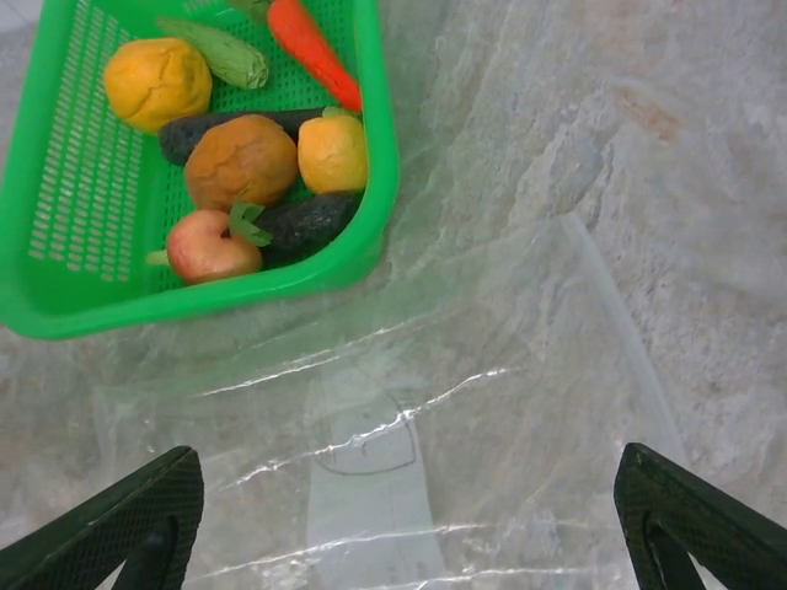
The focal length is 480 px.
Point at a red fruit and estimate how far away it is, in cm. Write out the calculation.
Pixel: (204, 246)
Edges: (167, 254), (242, 238)
Size in pixels = √((242 − 167)² + (254 − 238)²) = 77 px
Actual size ≈ 4.6 cm
Distance = focal length × actual size / size in pixels = 480 × 4.6 / 77 = 28.7 cm
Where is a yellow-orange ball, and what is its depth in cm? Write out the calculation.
Pixel: (155, 80)
Edges: (108, 102), (205, 60)
Size in pixels = √((205 − 108)² + (102 − 60)²) = 106 px
Actual size ≈ 8.2 cm
Distance = focal length × actual size / size in pixels = 480 × 8.2 / 106 = 37.1 cm
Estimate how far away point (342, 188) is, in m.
0.321
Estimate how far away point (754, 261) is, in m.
0.275
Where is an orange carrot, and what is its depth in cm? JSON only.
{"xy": [315, 49], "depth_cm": 36.7}
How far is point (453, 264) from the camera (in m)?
0.321
